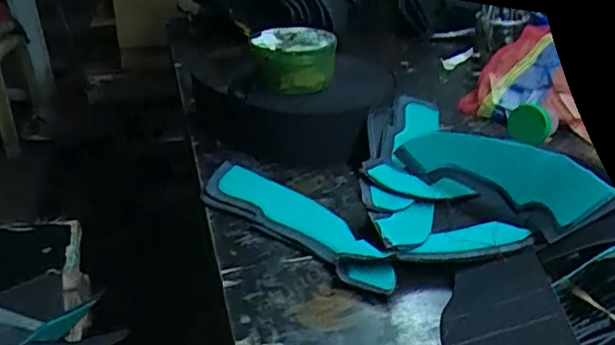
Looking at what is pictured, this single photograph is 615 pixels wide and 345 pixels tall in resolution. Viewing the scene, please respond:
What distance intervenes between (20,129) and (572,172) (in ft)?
8.799

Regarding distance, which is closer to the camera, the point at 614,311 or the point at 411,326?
the point at 614,311

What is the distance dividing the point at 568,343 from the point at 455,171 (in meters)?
0.300

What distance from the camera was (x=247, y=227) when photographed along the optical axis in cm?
55.4

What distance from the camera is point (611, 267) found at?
0.293 m

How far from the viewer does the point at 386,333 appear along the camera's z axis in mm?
438

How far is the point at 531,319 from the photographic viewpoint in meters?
0.304

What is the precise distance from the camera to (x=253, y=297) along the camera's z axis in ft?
1.566

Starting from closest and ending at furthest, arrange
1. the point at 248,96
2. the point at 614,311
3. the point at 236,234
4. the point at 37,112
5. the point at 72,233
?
the point at 614,311 < the point at 236,234 < the point at 248,96 < the point at 72,233 < the point at 37,112

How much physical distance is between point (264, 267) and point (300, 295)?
0.045m

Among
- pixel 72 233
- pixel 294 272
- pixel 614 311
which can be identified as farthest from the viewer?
pixel 72 233

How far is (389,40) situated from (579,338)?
810 millimetres

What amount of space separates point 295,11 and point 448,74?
25.1 centimetres

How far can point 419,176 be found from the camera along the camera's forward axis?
0.574 meters

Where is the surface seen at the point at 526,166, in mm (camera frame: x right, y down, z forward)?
(189, -5, 503)

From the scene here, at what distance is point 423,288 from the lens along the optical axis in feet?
1.620

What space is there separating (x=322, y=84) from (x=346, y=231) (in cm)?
19.5

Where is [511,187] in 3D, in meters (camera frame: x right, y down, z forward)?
(0.181, 0.013, 0.516)

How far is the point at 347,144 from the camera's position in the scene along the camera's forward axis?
25.21 inches

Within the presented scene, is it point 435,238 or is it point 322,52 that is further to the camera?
point 322,52

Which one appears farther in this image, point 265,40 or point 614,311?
point 265,40

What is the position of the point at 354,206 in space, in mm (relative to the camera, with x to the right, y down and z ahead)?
(47, 34, 583)

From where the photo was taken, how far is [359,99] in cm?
63.7
